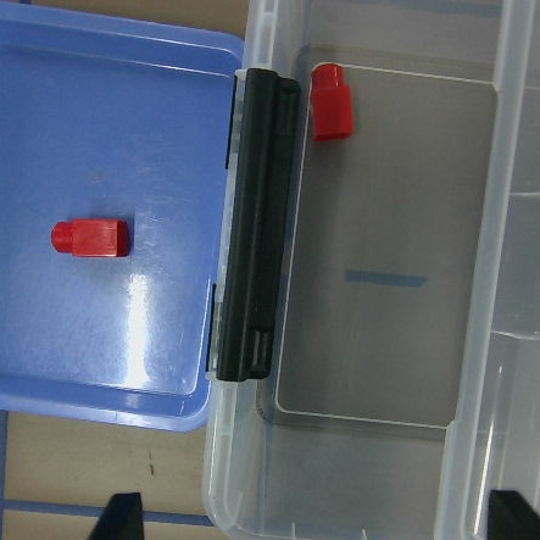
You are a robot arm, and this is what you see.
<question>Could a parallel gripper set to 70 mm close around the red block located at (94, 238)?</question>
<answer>yes</answer>
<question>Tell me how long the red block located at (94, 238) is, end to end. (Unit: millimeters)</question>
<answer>61</answer>
